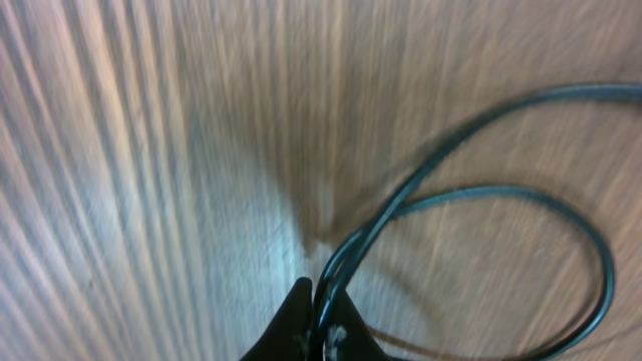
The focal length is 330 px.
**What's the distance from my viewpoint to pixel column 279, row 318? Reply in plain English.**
From the lens, pixel column 279, row 318 is about 6.8 cm away.

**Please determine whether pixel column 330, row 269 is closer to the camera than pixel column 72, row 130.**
Nope

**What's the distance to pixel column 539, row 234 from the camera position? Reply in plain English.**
Relative to the camera, pixel column 539, row 234 sits at a depth of 10.5 cm.

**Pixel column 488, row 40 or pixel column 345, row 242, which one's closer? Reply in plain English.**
Checking pixel column 345, row 242 against pixel column 488, row 40, the one with less depth is pixel column 488, row 40.

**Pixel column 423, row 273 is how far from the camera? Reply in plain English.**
The camera sees pixel column 423, row 273 at a depth of 11.2 cm.

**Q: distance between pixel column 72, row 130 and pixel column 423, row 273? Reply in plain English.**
The direct distance between pixel column 72, row 130 and pixel column 423, row 273 works out to 11.4 cm.

